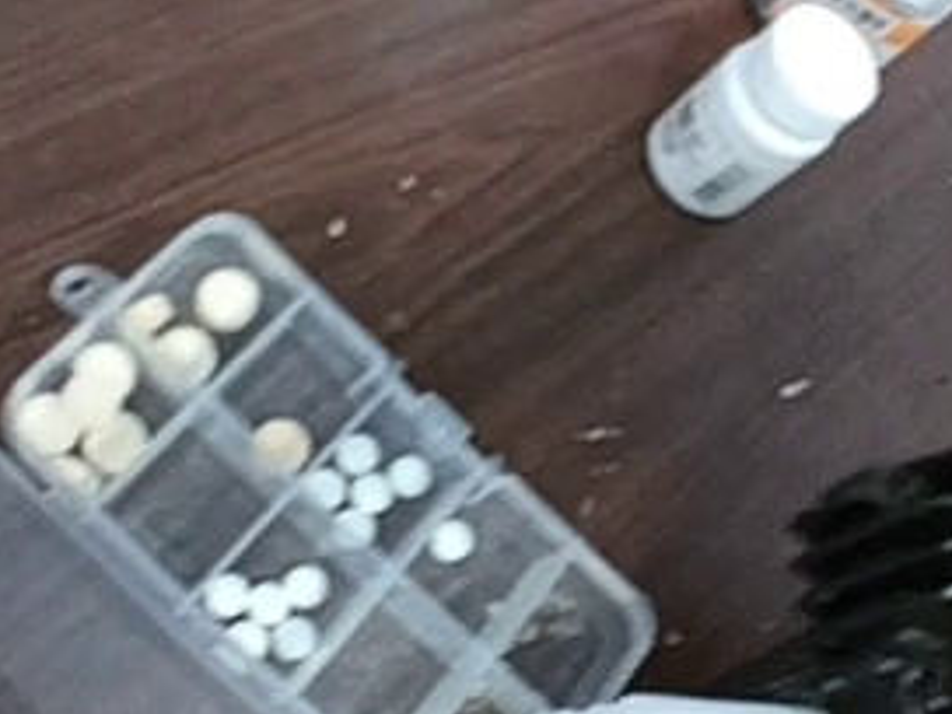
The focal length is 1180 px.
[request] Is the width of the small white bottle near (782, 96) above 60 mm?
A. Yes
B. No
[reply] B. No
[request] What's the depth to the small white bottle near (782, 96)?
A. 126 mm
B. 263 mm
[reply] B. 263 mm
